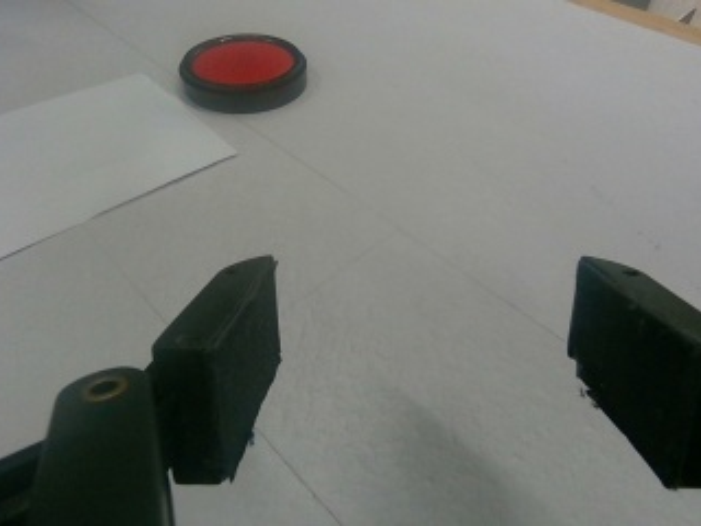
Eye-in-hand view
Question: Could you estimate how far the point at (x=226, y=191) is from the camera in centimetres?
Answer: 21.2

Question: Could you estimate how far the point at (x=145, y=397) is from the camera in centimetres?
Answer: 6.5

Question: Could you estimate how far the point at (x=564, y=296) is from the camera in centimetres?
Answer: 17.2

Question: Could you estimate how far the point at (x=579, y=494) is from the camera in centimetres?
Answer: 12.7

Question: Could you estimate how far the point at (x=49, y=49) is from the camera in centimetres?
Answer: 30.0

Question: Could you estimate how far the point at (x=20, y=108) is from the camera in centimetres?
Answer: 25.6

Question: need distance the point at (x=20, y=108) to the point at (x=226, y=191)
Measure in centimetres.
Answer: 13.3

